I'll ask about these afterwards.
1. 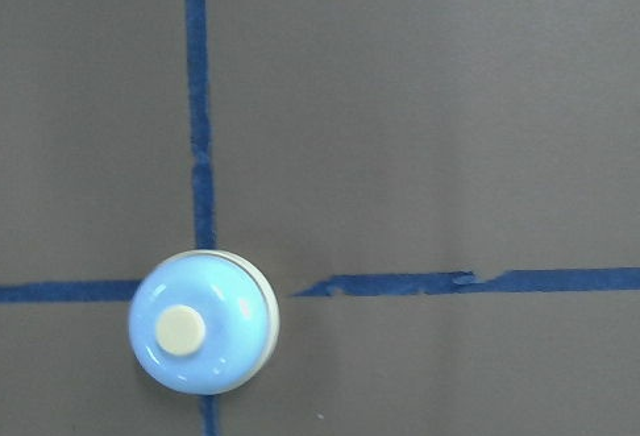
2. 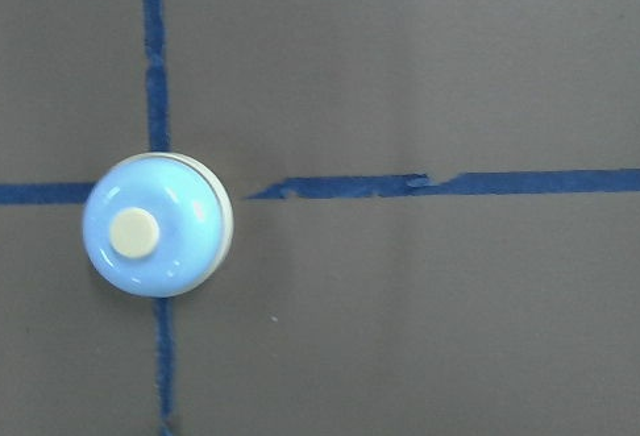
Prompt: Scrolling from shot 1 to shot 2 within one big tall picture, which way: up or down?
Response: down

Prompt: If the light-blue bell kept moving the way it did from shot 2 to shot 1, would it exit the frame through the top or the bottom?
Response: the bottom

